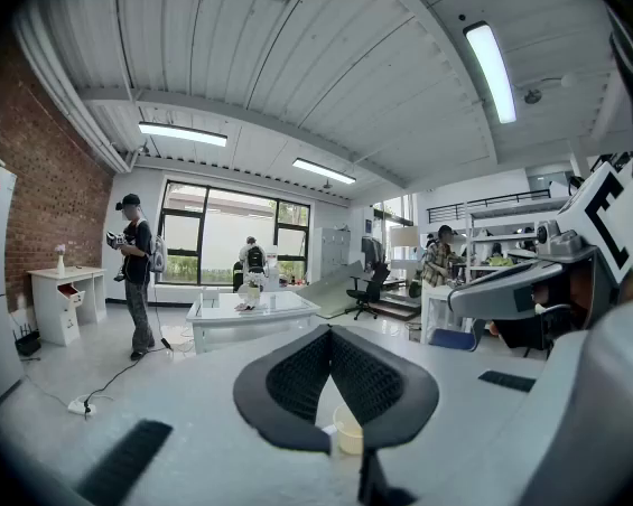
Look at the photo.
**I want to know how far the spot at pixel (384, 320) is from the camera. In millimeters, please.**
2814 mm

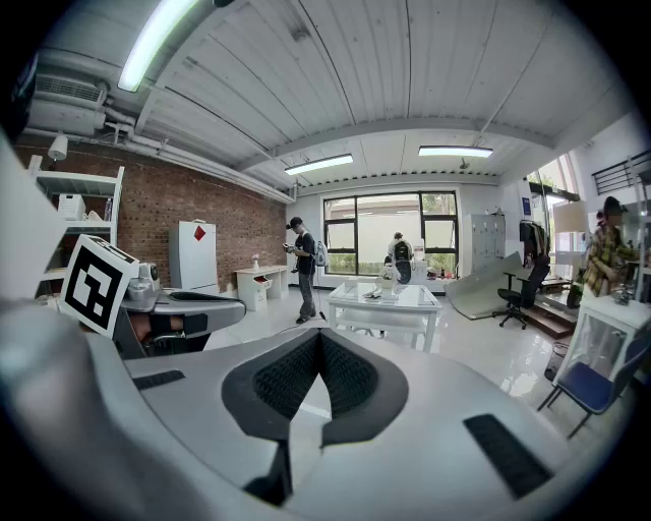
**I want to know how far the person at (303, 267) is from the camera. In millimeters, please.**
2152 mm

